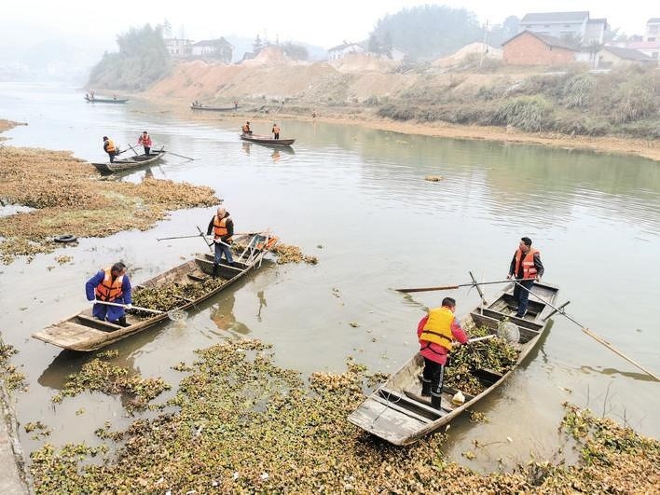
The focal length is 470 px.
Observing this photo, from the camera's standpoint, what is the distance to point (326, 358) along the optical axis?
11.2 m

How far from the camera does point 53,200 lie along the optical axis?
21.2 meters

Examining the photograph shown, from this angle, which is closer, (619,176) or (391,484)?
(391,484)

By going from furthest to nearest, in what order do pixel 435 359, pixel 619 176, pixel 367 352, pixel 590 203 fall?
pixel 619 176 > pixel 590 203 > pixel 367 352 > pixel 435 359

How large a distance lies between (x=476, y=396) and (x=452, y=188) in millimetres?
21481

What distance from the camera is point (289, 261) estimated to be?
16.8 m

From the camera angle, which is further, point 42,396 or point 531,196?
point 531,196

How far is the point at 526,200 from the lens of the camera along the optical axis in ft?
88.6

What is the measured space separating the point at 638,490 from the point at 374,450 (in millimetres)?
4029

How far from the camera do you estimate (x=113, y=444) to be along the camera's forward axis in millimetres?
8148

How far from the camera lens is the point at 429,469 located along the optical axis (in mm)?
7570

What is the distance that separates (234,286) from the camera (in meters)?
14.7

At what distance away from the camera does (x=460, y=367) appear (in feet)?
32.9

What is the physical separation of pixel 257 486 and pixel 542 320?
8545mm

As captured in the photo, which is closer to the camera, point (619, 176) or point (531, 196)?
point (531, 196)

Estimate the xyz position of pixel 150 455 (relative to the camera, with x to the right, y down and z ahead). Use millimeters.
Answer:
(-2911, 3372, 7695)

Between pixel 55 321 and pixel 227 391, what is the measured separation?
5675 millimetres

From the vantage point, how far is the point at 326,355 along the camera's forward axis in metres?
11.4

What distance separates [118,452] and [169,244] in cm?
1088

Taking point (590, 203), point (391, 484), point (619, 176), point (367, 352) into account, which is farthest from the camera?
point (619, 176)

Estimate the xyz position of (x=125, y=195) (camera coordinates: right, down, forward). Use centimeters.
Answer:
(-1022, -261, 2369)

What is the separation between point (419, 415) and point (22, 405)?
7.48 metres

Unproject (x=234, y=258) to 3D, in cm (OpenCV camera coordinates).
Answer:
(-325, 38, 1614)
